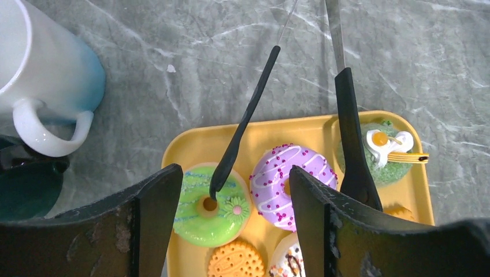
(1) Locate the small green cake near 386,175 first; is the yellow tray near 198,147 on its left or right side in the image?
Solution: left
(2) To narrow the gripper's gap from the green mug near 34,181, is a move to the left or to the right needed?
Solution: left
